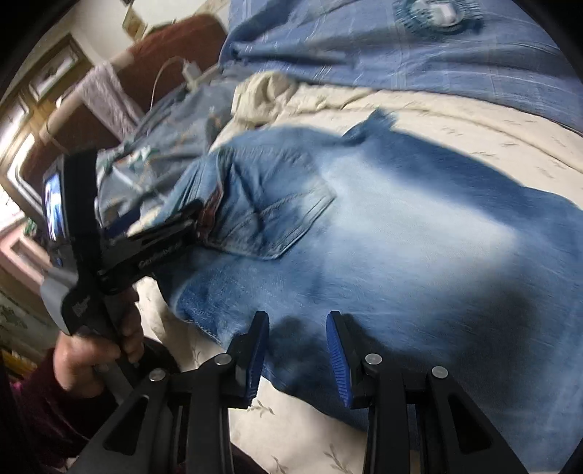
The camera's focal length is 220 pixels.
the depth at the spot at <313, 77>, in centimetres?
about 32.9 centimetres
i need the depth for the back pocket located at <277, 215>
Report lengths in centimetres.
about 17.1 centimetres
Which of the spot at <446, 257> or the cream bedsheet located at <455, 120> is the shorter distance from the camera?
the spot at <446, 257>
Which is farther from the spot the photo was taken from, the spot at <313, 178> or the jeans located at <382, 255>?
the spot at <313, 178>
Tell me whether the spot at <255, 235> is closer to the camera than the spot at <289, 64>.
yes
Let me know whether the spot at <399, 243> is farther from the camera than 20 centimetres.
no
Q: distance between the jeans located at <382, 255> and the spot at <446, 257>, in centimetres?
about 4.0 centimetres
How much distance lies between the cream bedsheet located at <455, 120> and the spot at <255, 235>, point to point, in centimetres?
about 26.1 centimetres
